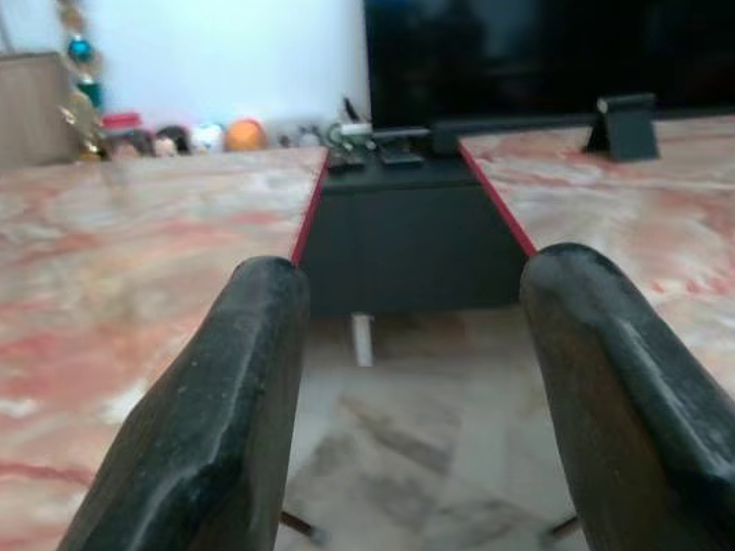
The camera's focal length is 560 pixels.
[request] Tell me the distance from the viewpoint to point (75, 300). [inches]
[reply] 17.8
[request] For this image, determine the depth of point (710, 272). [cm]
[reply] 40.7
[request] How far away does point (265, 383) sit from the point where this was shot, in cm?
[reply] 6.7
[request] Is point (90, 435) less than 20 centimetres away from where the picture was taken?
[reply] No.
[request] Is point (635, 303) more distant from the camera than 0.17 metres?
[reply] No.
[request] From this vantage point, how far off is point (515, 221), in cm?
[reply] 54.5
